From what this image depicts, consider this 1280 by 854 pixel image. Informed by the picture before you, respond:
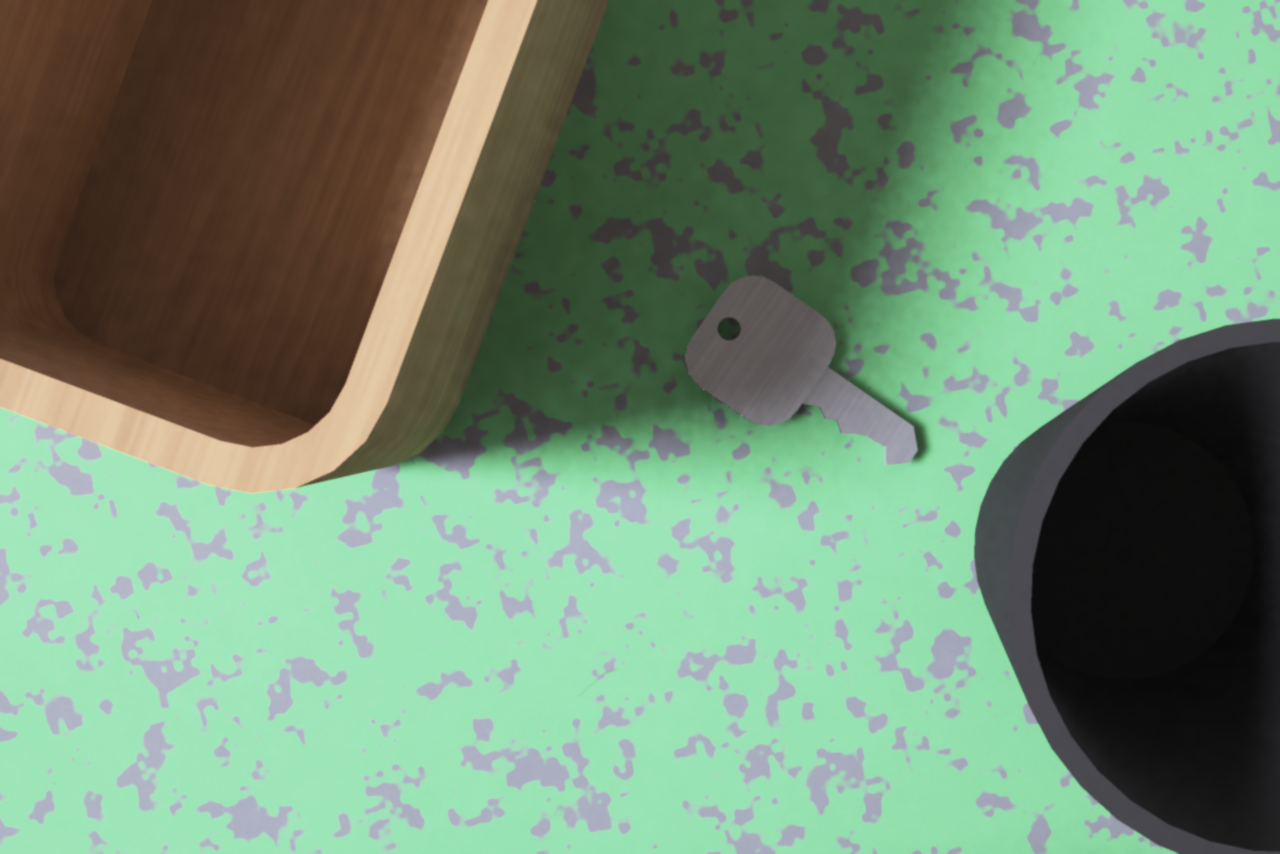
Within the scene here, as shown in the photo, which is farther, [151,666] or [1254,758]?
[151,666]

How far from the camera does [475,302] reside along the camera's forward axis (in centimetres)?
27.1

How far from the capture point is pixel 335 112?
0.30 meters

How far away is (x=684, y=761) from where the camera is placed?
30.3 cm

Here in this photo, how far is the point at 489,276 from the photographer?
276mm

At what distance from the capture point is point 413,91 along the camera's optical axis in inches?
11.75

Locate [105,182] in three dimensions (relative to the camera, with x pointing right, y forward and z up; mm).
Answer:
(-92, 298, 42)

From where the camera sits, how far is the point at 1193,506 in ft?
0.98

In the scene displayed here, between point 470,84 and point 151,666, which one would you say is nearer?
point 470,84

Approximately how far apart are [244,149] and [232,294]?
0.082 feet

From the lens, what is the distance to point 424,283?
217 millimetres

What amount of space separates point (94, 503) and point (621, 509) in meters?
0.09

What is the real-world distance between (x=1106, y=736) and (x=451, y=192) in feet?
0.41

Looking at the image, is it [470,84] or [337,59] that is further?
[337,59]

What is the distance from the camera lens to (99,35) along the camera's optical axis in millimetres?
281

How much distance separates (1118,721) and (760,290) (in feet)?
0.30

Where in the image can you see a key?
(786, 367)

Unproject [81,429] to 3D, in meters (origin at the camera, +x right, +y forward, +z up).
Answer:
(-0.070, 0.217, 0.000)
